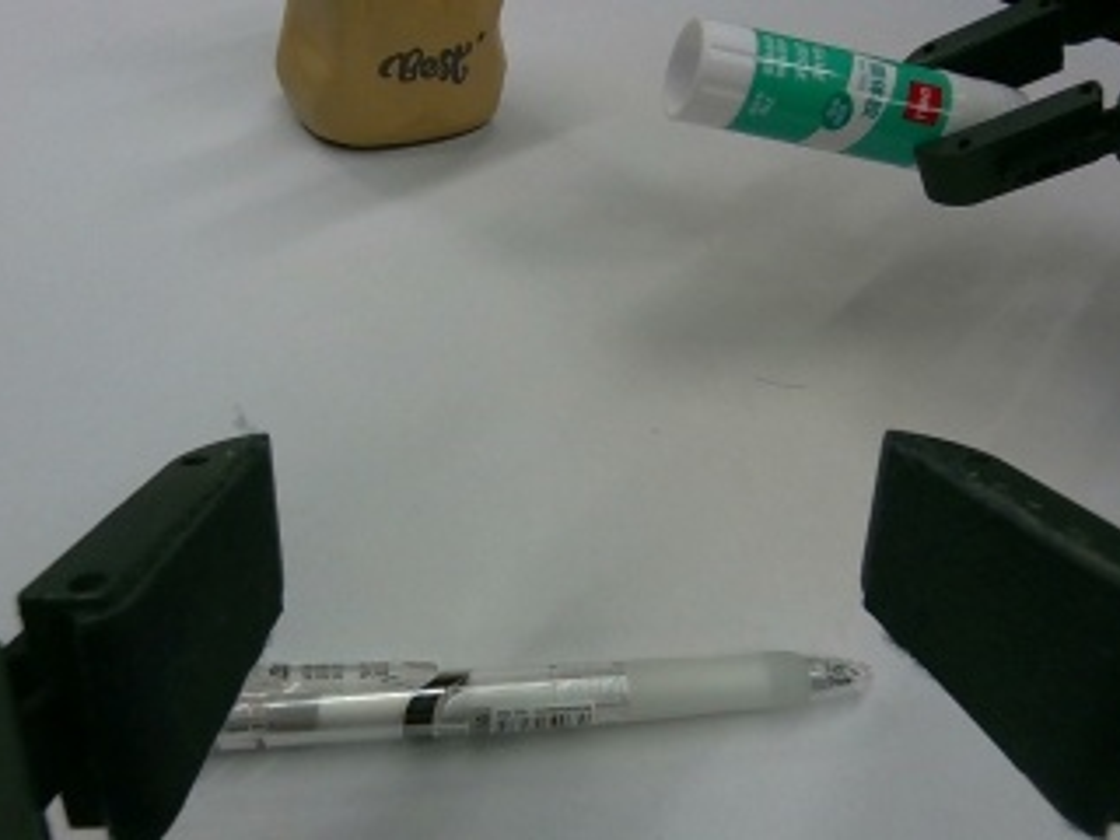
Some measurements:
Suppose a fan blew on the pen holder near (386, 61) from the side that faces away from the centre of the picture. Which way would it get pushed, right or left? right
From the viewpoint of someone looking out from the camera, is the pen holder near (386, 61) on their left or right? left
